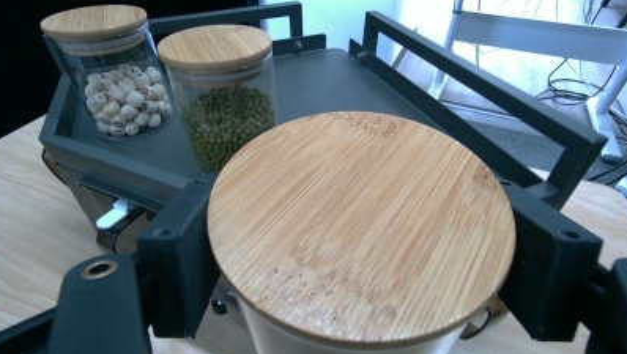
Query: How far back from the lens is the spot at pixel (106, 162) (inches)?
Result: 8.8
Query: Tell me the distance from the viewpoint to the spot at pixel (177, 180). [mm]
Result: 208
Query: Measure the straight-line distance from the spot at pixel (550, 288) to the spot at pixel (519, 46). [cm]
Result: 187.2
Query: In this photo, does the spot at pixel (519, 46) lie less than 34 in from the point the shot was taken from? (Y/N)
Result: N
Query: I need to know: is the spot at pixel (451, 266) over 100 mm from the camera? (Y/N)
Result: N
